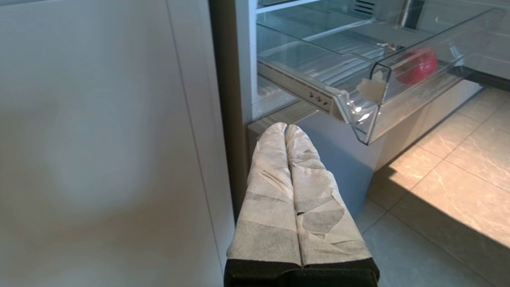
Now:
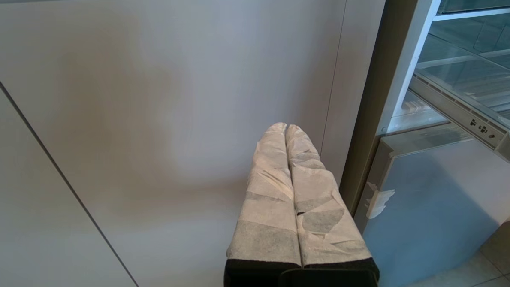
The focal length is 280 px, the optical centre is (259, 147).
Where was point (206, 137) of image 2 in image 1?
[57, 170]
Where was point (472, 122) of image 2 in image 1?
[311, 95]
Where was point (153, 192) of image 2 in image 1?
[7, 252]
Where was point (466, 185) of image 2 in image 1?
[333, 147]
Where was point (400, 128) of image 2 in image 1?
[264, 112]
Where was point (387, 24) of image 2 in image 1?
[219, 21]
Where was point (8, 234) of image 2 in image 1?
out of view
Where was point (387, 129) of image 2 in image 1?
[253, 116]
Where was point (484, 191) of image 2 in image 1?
[349, 148]
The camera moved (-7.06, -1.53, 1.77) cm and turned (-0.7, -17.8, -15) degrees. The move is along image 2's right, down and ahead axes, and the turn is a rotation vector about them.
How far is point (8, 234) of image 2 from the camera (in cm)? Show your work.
In image 1: out of view, so can't triangulate
Estimated depth ≈ 47.3 cm
